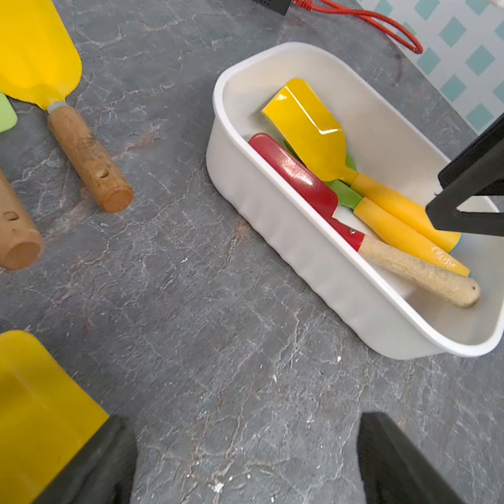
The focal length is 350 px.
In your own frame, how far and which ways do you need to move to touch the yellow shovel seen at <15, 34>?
Move 16.2cm left, 9.5cm up and 22.3cm forward.
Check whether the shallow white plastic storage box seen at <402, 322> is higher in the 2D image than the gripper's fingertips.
Yes.
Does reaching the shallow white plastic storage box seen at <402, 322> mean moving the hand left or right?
From what I can see, right.
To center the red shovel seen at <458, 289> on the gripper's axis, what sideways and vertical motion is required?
Go 16.2cm right and 6.4cm down.
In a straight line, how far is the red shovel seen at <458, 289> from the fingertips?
Something like 23.4cm.
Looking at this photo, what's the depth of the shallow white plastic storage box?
It's about 21.7cm away.
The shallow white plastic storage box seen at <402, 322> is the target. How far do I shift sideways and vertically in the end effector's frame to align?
You'd move 9.9cm right and 5.4cm down.
